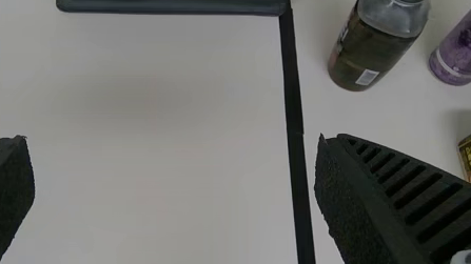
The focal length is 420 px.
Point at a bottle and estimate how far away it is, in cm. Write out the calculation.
Position in the image: (389, 15)
Edges: (353, 8), (415, 39)
Size in pixels = sqrt((415 - 353)^2 + (39 - 8)^2) = 69 px
Actual size: about 6.5 cm
Distance = focal length * actual size / size in pixels = 420 * 6.5 / 69 = 39.6 cm
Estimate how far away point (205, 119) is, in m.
0.478
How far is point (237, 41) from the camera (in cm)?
52.4
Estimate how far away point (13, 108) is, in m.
0.481
